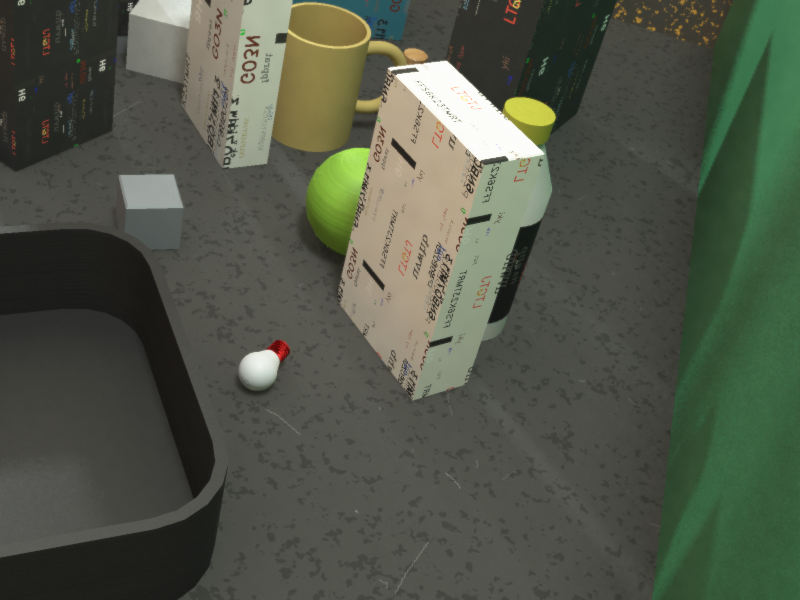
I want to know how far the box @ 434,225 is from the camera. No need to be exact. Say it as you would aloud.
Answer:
Twenty-four inches
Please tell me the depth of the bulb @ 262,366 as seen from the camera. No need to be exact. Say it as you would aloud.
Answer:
Twenty-five inches
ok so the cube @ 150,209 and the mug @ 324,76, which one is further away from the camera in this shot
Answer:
The mug
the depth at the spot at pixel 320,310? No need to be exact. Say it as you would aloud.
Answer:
Twenty-eight inches
